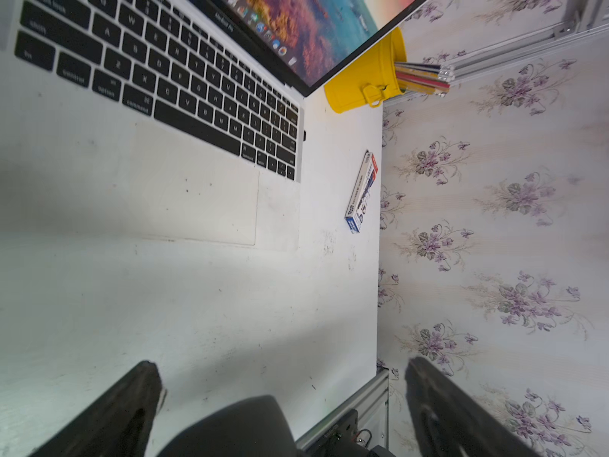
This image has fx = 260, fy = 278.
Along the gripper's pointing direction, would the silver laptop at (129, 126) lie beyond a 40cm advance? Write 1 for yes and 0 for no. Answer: 0
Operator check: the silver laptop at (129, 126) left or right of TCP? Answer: left
